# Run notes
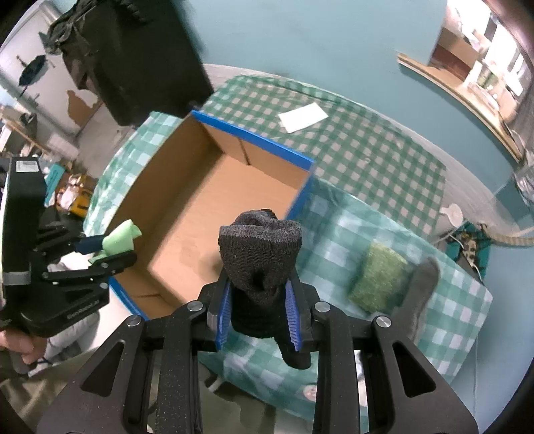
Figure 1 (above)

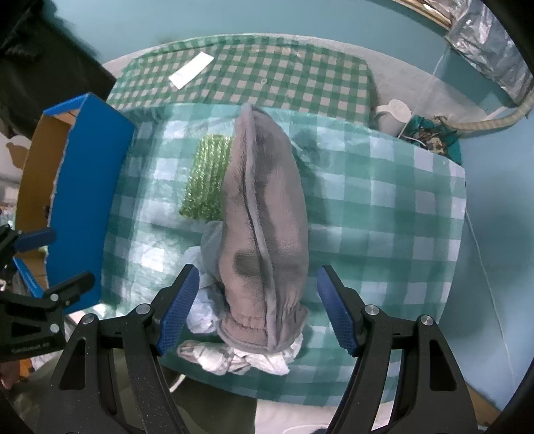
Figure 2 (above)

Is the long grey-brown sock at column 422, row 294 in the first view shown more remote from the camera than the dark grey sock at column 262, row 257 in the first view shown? Yes.
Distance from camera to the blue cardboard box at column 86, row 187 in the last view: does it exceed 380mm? No.
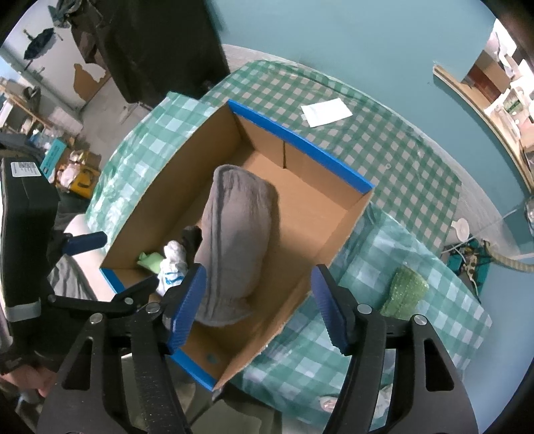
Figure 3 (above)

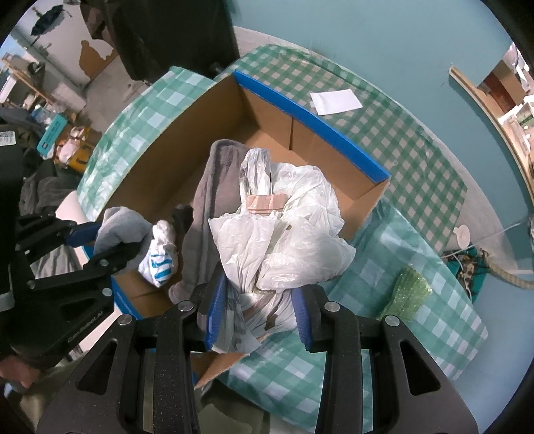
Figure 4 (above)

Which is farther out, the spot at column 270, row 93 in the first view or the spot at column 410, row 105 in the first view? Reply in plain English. The spot at column 270, row 93 in the first view, by depth.
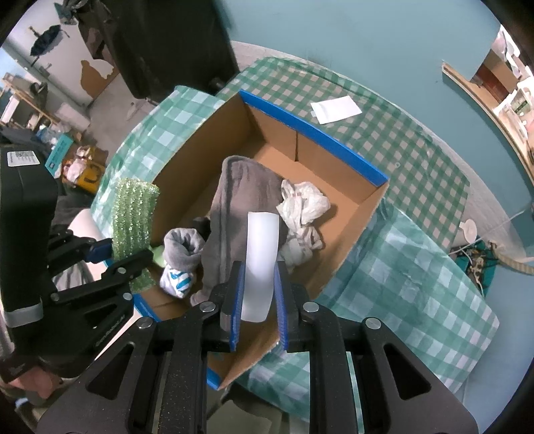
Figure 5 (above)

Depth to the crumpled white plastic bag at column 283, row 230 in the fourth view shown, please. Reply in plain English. 94mm.
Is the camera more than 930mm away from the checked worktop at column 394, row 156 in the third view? No.
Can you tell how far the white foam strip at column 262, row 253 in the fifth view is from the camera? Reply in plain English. It's 118mm away.
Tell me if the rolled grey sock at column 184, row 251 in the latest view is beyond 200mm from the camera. Yes.
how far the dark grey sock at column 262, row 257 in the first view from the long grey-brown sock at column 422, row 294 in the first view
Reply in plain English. Straight line: 245mm.
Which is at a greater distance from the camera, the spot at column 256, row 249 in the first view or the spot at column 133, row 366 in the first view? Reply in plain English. It would be the spot at column 256, row 249 in the first view.
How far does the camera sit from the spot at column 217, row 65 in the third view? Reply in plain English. Its depth is about 940mm.
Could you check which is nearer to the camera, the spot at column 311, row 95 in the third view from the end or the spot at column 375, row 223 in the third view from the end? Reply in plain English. The spot at column 375, row 223 in the third view from the end, I think.
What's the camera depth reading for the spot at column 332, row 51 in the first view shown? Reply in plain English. 538mm or so.
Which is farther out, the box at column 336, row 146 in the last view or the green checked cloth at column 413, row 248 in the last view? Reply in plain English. It's the green checked cloth.
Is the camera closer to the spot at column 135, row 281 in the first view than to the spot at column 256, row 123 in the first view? Yes.
